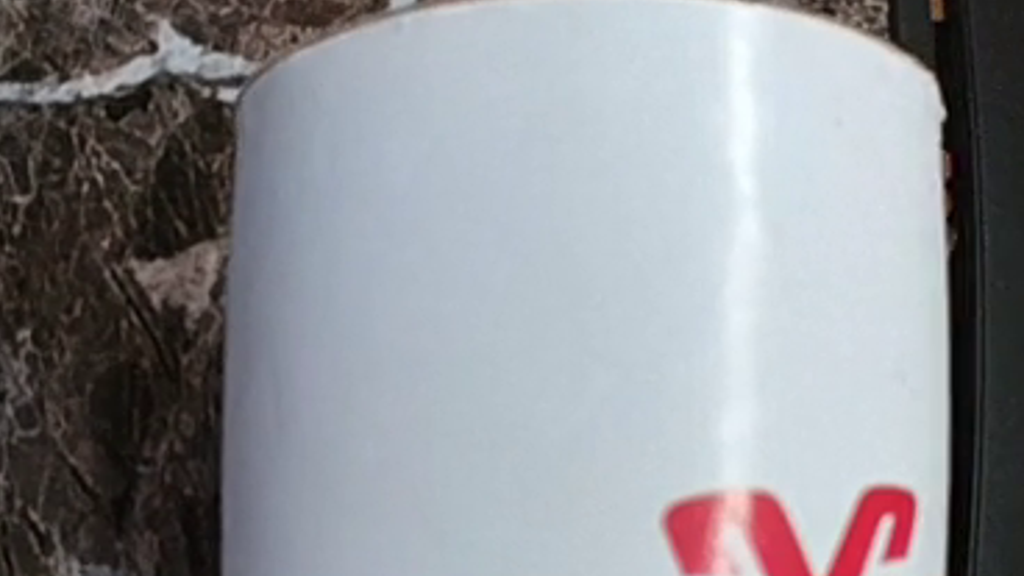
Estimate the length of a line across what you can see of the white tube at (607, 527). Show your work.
Physical span ≈ 5.1 cm
Endpoints: (224, 527), (944, 527)
Span in pixels = 944 - 224 = 720 px
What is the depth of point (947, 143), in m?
0.181
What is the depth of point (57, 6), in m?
0.146
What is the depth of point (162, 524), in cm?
14.0
